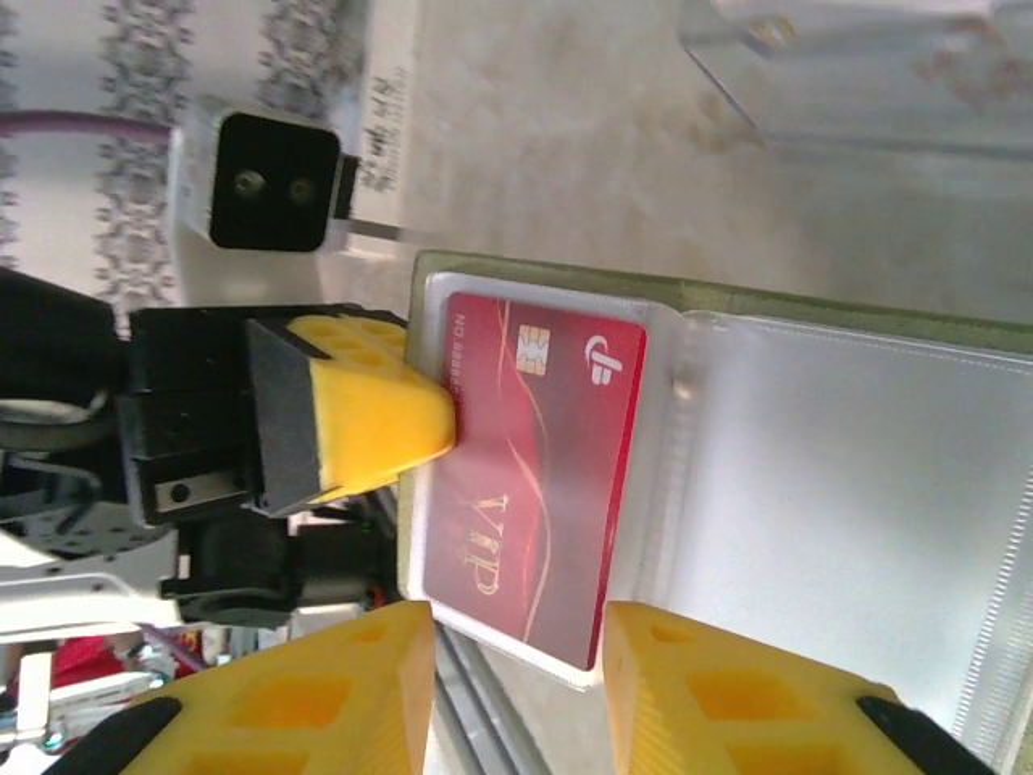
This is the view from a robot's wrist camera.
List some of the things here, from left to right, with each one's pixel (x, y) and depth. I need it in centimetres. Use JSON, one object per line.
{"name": "red VIP card", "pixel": [523, 511], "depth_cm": 15.6}
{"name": "clear plastic box", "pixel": [535, 585], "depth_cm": 15.7}
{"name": "clear plastic box", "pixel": [956, 76], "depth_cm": 12.2}

